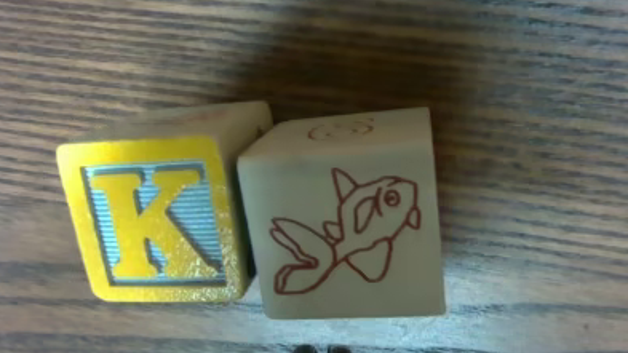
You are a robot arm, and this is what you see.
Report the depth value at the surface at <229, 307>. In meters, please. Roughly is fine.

0.13 meters

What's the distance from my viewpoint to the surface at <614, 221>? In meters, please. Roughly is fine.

0.10 meters

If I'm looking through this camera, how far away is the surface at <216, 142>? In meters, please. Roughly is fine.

0.08 meters

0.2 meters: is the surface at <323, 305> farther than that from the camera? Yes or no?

no

